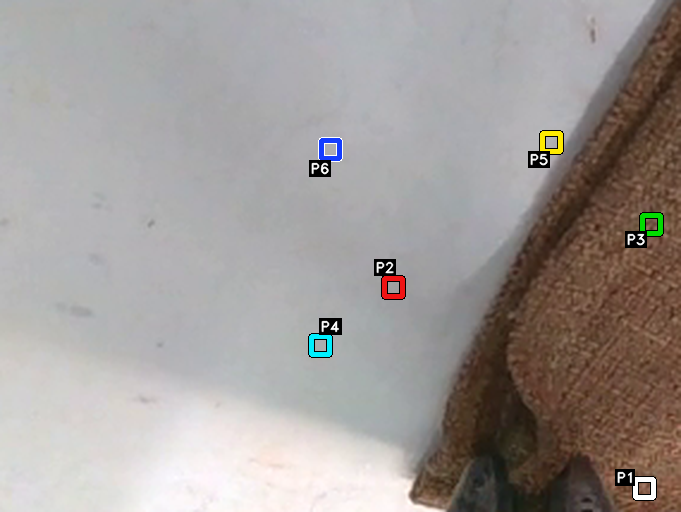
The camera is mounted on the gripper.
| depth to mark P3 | 12.7 cm. |
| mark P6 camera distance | 12.3 cm. |
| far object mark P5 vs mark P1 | Mark P1. |
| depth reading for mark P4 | 13.8 cm. |
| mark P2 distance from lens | 13.3 cm. |
